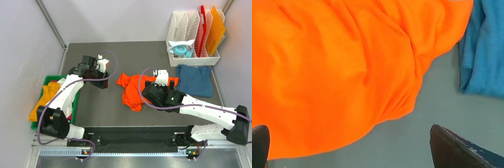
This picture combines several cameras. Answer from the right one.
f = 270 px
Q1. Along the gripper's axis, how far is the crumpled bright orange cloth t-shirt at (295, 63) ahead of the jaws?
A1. That'd be 12.4 centimeters.

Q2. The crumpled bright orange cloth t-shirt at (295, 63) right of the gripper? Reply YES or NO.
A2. NO.

